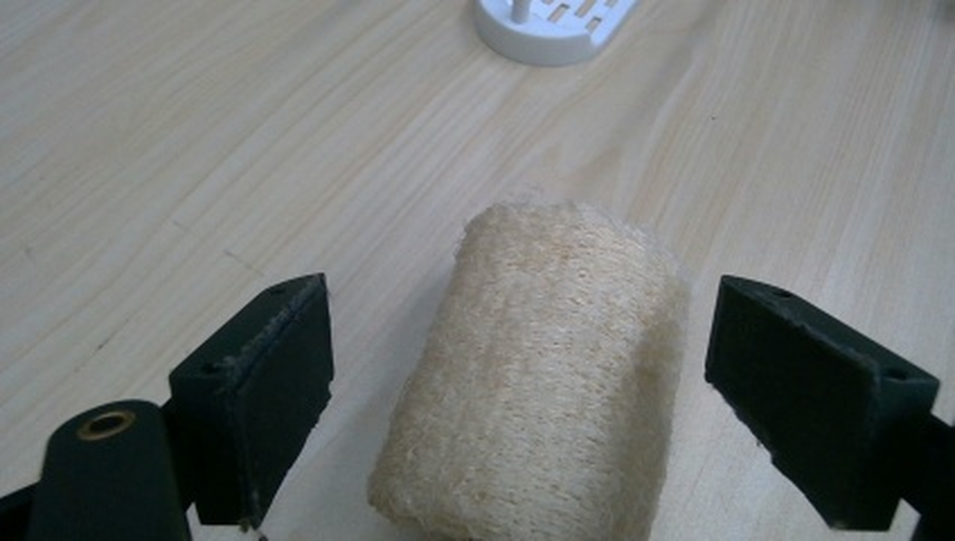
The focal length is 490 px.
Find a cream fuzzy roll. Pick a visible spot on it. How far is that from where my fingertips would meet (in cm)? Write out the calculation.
Where the fingertips would meet: at (519, 303), depth ≈ 11.4 cm
Cream fuzzy roll: at (521, 456), depth ≈ 8.9 cm
Forward = object depth − fingertip depth = 8.9 − 11.4 = -2.5 cm
Right of the fingertips ≈ -0.2 cm
Down from the fingertips ≈ 2.6 cm
Total distance = √(forward² + right² + down²) = √((-2.5)² + (-0.2)² + 2.6²) = 3.6 cm
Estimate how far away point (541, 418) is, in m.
0.093
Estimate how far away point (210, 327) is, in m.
0.164
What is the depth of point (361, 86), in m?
0.217
